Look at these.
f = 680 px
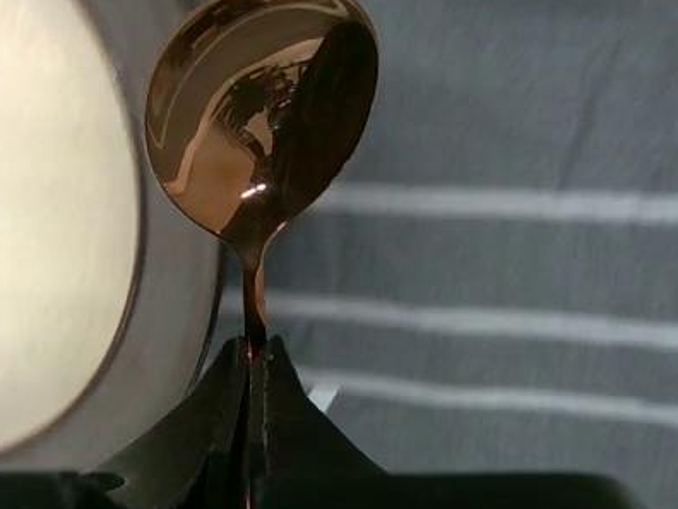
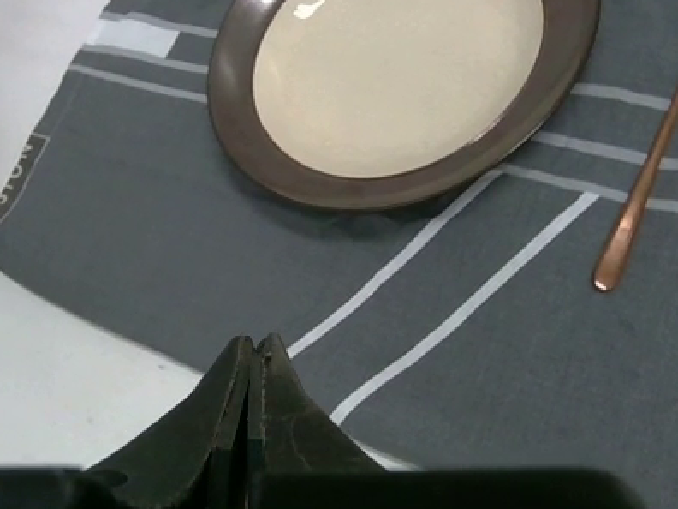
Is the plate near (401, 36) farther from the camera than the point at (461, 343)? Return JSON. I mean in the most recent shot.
{"answer": true}

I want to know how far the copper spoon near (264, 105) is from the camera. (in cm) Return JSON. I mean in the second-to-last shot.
{"answer_cm": 11.8}

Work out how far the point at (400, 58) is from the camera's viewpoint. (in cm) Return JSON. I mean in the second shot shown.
{"answer_cm": 39.8}

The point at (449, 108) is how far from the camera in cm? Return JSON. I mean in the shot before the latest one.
{"answer_cm": 16.1}

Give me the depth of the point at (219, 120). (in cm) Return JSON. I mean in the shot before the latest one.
{"answer_cm": 11.8}

